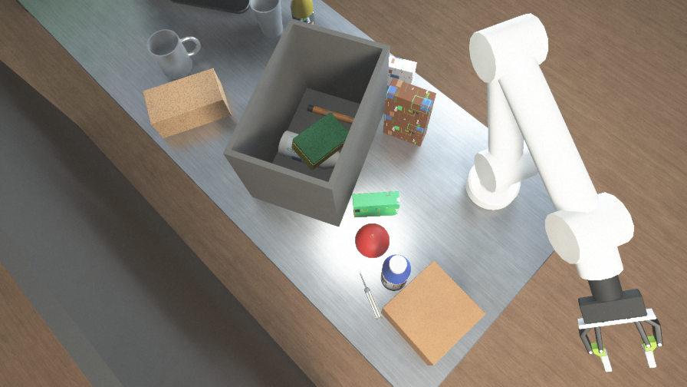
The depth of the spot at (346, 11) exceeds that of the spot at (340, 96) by 1122 mm.
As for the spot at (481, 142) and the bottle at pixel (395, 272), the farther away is the spot at (481, 142).
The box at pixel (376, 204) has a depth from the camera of 909 mm.
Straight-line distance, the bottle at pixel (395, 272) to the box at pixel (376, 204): 157 mm.
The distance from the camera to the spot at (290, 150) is 982 mm.
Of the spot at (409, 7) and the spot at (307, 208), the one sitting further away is the spot at (409, 7).
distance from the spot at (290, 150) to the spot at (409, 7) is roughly 1490 mm
